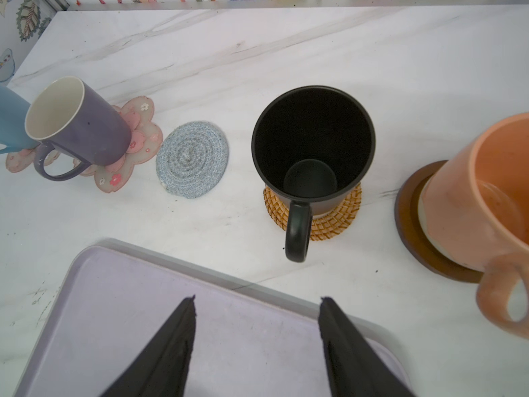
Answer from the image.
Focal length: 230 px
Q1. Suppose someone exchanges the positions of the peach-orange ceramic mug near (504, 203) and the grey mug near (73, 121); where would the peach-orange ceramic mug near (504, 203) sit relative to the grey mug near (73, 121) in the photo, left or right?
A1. left

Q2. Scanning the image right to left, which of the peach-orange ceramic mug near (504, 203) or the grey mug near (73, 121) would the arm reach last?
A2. the grey mug

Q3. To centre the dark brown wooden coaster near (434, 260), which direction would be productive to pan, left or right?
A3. right

